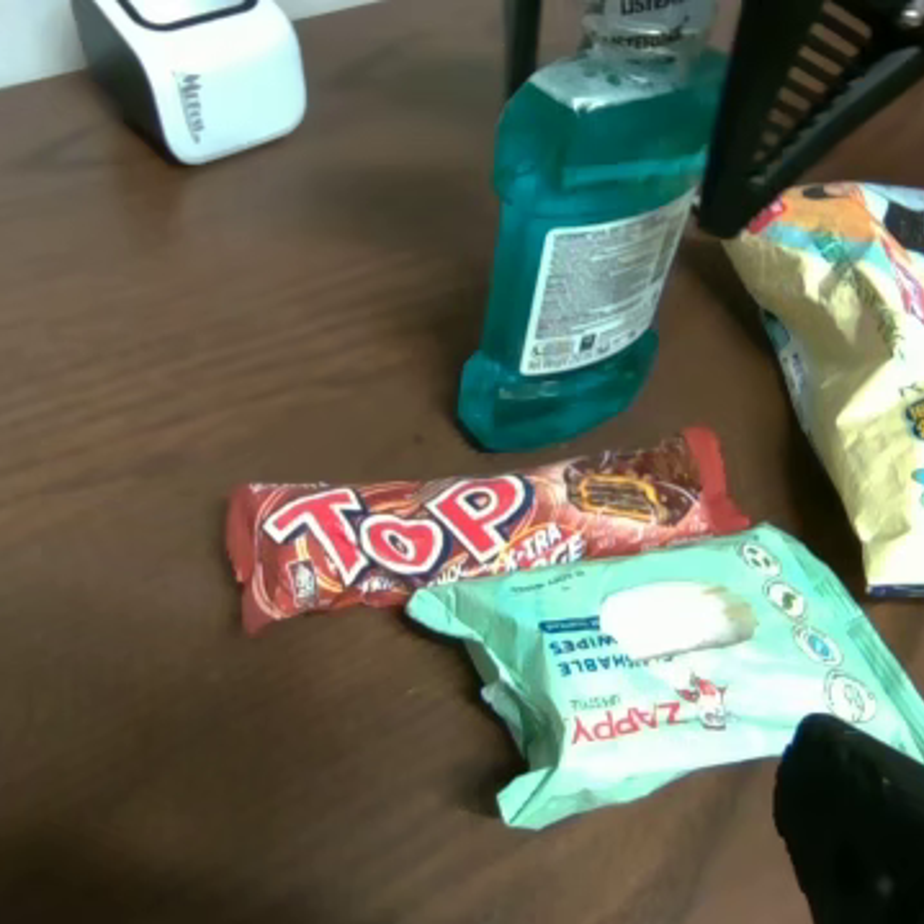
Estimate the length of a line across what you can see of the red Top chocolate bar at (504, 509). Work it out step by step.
Real size ≈ 16.9 cm
Edges: (232, 562), (722, 467)
Size in the image = √((722 − 232)² + (562 − 467)²) = 499 px
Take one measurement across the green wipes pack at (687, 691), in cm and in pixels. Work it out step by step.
Real size ≈ 6.1 cm
Edges: (665, 551), (699, 768)
Size in the image = √((699 − 665)² + (768 − 551)²) = 220 px
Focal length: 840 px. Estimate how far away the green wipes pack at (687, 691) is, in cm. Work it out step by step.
Distance from the camera = focal length × real size ÷ size in the image = 840 × 6.1 ÷ 220 = 23.3 cm
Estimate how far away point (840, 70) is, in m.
0.21
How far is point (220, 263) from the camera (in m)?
0.39
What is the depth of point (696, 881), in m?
0.21
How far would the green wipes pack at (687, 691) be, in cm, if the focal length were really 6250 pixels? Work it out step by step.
Distance from the camera = focal length × real size ÷ size in the image = 6250 × 6.1 ÷ 220 = 173.3 cm
